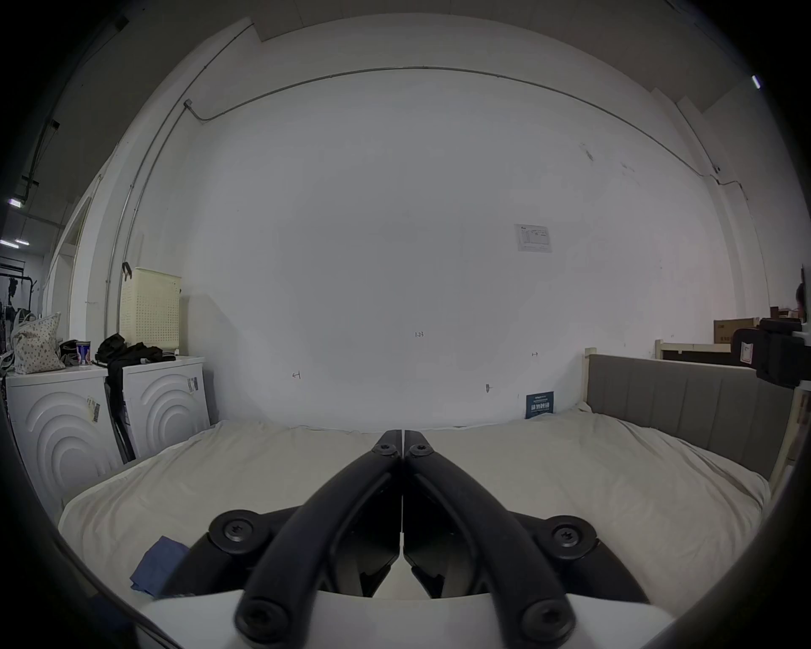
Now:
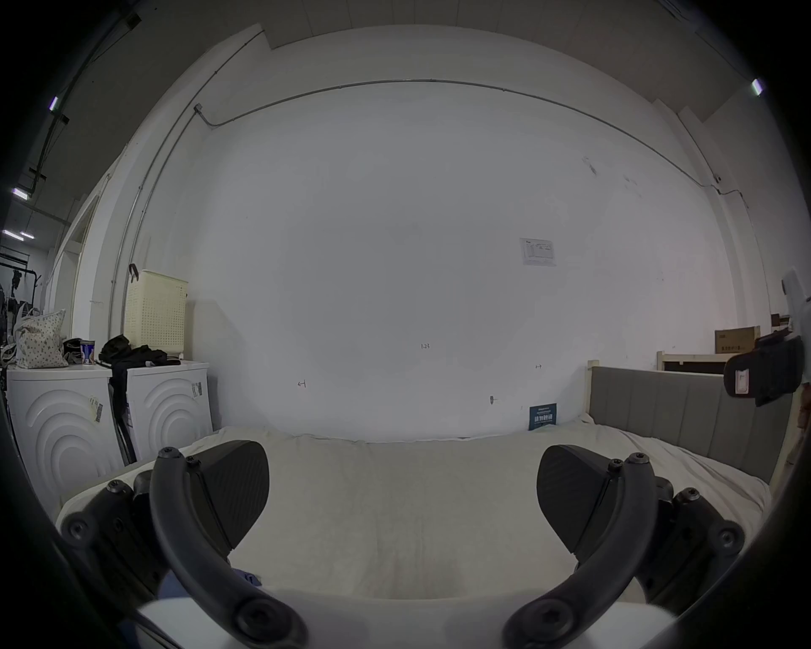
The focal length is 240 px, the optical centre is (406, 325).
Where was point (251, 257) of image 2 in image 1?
[244, 250]
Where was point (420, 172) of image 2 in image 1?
[412, 159]
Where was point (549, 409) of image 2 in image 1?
[546, 397]
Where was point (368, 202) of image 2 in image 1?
[359, 190]
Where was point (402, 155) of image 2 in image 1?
[393, 142]
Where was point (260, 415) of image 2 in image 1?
[256, 407]
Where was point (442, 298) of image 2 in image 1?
[435, 286]
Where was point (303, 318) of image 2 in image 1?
[295, 309]
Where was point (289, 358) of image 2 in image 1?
[283, 350]
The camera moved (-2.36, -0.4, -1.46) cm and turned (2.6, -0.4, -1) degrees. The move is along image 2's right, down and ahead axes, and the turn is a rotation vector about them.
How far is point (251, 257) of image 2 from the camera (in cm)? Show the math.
In image 1: (244, 250)
Lens distortion: too large to triangulate
Depth by eye ≈ 123.9 cm
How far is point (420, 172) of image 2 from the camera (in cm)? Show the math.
In image 1: (412, 159)
Lens distortion: too large to triangulate
Depth by eye ≈ 125.1 cm
